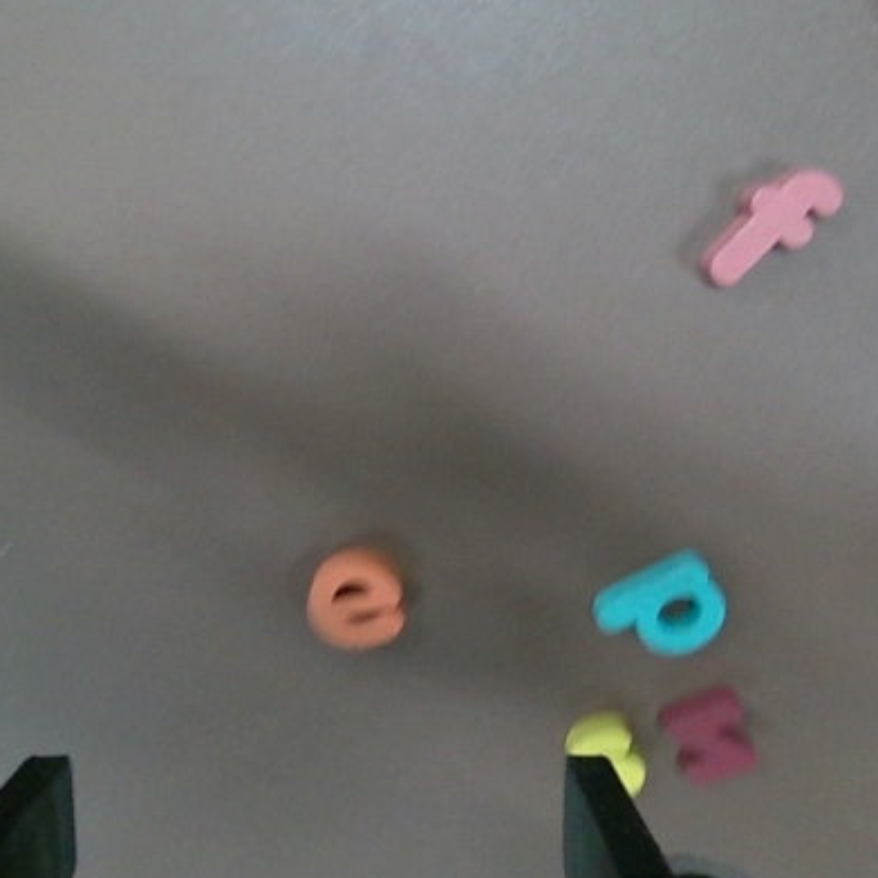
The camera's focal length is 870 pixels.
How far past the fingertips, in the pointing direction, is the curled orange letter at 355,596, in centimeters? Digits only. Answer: 7.1
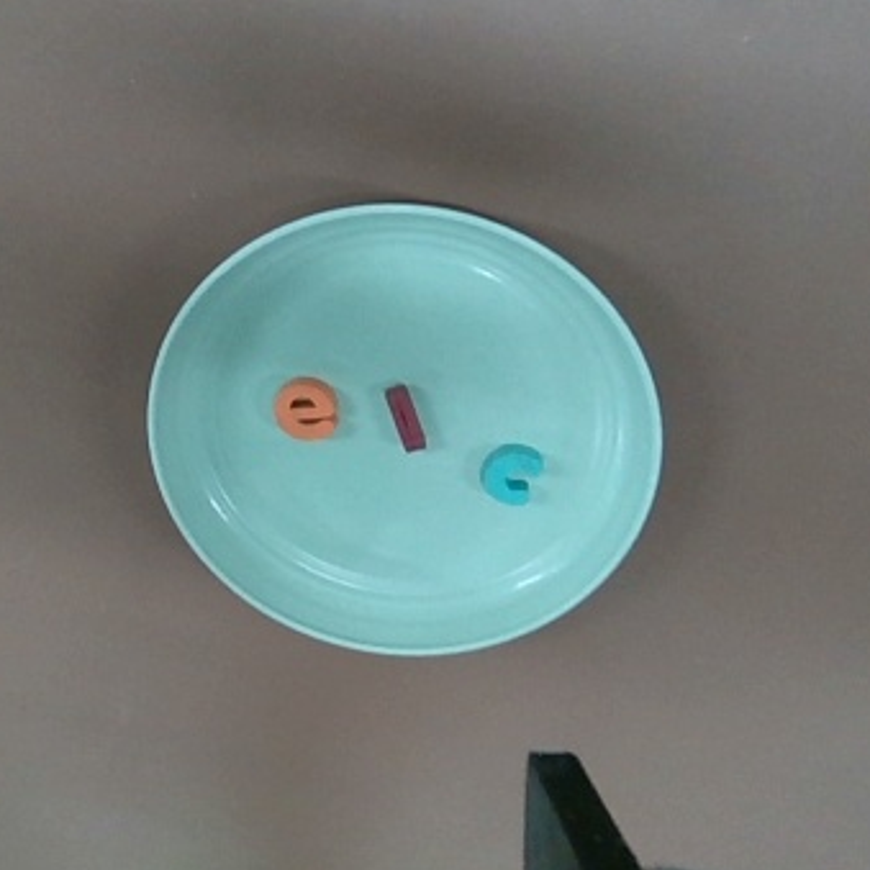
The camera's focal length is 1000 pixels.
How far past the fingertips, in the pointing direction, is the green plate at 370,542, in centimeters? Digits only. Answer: 26.3
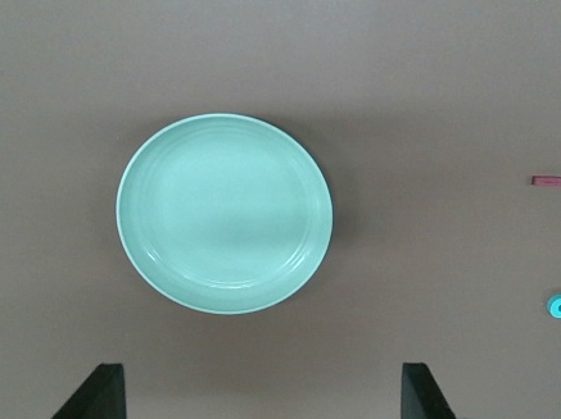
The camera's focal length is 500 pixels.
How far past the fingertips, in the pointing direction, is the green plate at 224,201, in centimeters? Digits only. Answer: 31.3
